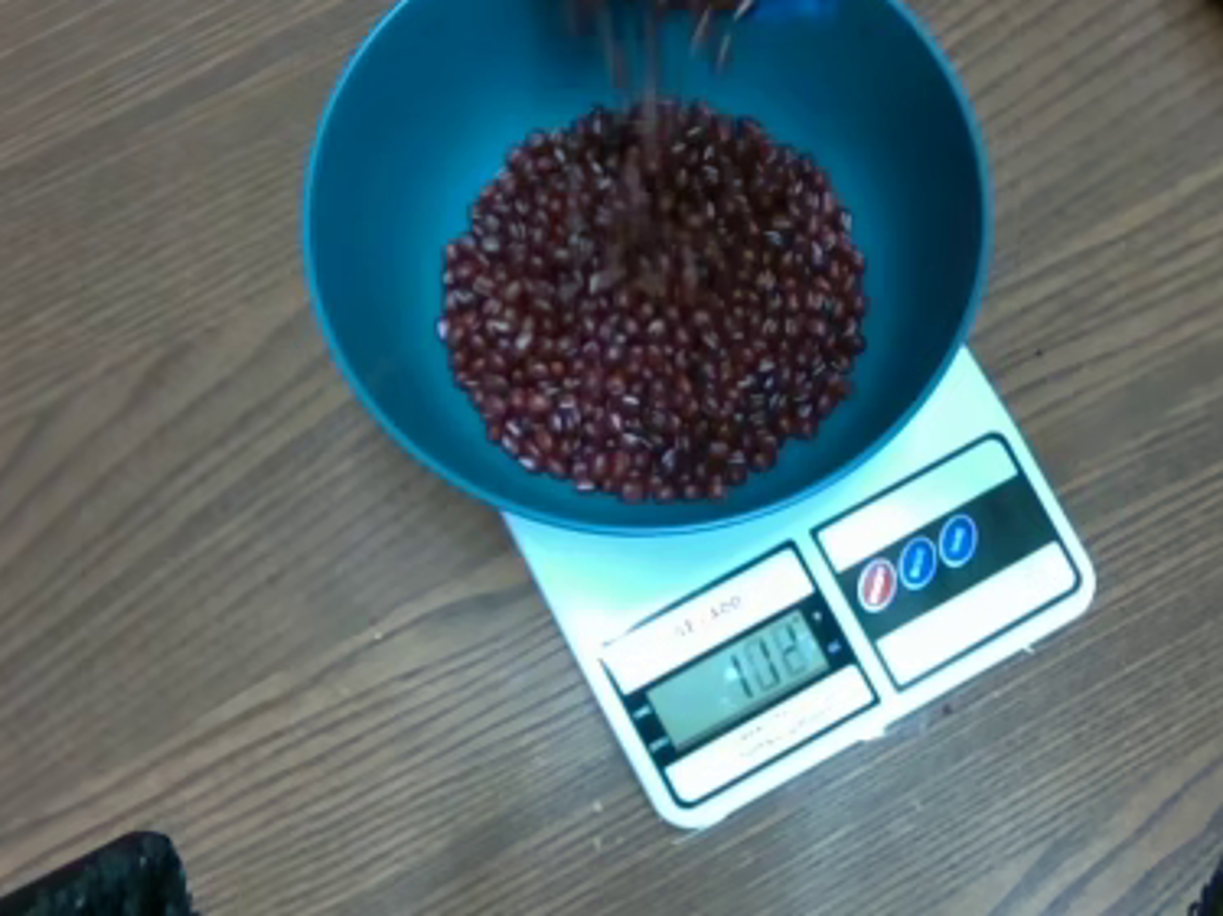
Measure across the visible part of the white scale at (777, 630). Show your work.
Real size ≈ 15.1 cm
Edges: (587, 680), (1031, 459)
Size in pixels = √((1031 − 587)² + (680 − 459)²) = 496 px
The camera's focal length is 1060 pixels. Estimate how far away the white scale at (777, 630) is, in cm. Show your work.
Distance from the camera = focal length × real size / size in pixels = 1060 × 15.1 / 496 = 32.3 cm
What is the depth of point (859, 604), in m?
0.320
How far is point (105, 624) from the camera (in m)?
0.336
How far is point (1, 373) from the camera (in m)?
0.354
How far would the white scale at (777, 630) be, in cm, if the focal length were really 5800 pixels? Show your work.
Distance from the camera = focal length × real size / size in pixels = 5800 × 15.1 / 496 = 176.6 cm
